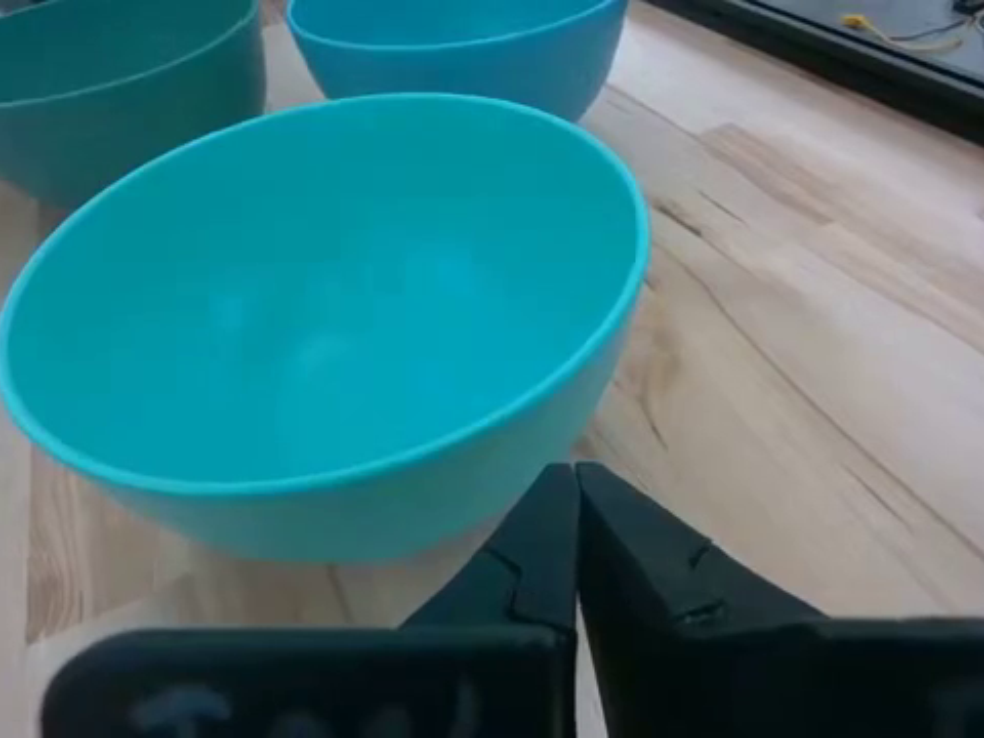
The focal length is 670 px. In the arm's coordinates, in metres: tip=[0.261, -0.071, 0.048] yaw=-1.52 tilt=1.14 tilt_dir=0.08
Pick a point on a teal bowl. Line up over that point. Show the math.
Teal bowl: at (87, 105)
Spot straight below the gripper: (566, 654)
Offset right in the picture: about -0.168 m
Offset up in the picture: about 0.180 m
Picture right, in the arm's axes = (cos(yaw), sin(yaw)) = (cos(-1.52), sin(-1.52)) = (0.051, -0.999)
Picture up, in the arm's axes = (-sin(yaw), cos(yaw)) = (0.999, 0.051)
Move = offset right * picture right + offset up * picture up = -0.168 * (0.051, -0.999) + 0.180 * (0.999, 0.051) = (0.171, 0.177) m
Target = tip + move = (0.261, -0.071) + (0.171, 0.177) = (0.432, 0.106) m
Length of the move = sqrt(0.171^2 + 0.177^2) = 0.246 m
Lined up already (within 0.02 m)? 0.246 >= 0.02, so no
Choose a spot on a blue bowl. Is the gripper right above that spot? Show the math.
Blue bowl: at (314, 320)
Spot straight below the gripper: (566, 654)
Offset right in the picture: about -0.078 m
Offset up in the picture: about 0.103 m
Picture right, in the arm's axes = (cos(yaw), sin(yaw)) = (cos(-1.52), sin(-1.52)) = (0.051, -0.999)
Picture up, in the arm's axes = (-sin(yaw), cos(yaw)) = (0.999, 0.051)
Move = offset right * picture right + offset up * picture up = -0.078 * (0.051, -0.999) + 0.103 * (0.999, 0.051) = (0.099, 0.083) m
Target = tip + move = (0.261, -0.071) + (0.099, 0.083) = (0.360, 0.012) m
Length of the move = sqrt(0.099^2 + 0.083^2) = 0.129 m
Lined up (within 0.02 m)? 0.129 >= 0.02, so no
